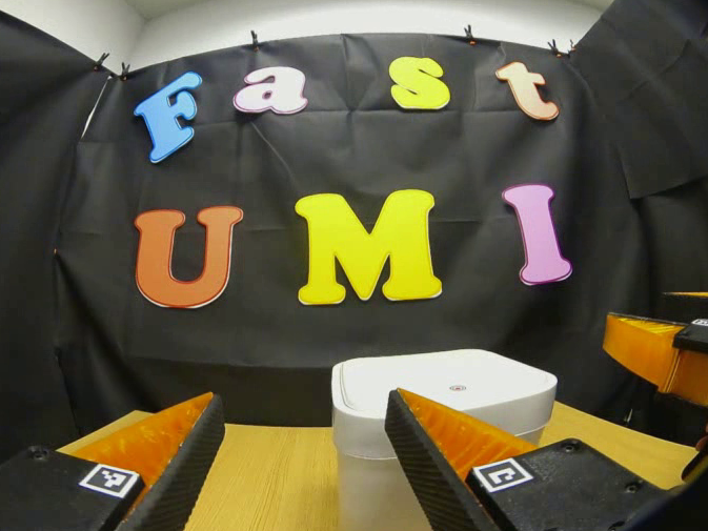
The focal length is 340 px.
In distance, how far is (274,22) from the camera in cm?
93.1

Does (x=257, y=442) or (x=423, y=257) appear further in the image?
(x=423, y=257)

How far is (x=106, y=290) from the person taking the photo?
68.4 centimetres

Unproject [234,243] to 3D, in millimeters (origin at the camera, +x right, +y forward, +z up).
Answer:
(-287, 768, 60)

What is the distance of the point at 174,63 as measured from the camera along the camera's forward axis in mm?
826

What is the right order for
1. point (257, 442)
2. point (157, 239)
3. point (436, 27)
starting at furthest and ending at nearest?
point (436, 27) > point (157, 239) > point (257, 442)

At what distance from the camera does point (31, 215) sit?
1.819 ft

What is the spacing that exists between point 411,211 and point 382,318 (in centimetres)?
29.9

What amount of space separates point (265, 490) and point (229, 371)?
35.4 centimetres

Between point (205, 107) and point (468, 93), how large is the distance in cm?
79.7

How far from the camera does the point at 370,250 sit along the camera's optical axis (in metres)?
0.786

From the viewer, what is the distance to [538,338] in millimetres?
769

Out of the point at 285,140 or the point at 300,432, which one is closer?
the point at 300,432

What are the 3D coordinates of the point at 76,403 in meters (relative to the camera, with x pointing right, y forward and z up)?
(-0.732, 0.603, -0.443)

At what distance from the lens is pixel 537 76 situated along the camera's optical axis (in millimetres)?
846

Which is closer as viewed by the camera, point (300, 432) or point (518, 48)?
point (300, 432)

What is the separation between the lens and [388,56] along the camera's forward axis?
0.867 metres

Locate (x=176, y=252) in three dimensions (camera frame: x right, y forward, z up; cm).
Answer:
(-43.7, 74.6, 3.4)

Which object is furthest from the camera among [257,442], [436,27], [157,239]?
[436,27]

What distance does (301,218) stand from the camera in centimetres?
79.1

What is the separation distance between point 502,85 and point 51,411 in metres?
1.713

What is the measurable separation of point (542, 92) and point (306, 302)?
3.461 ft

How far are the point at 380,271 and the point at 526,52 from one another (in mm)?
1067
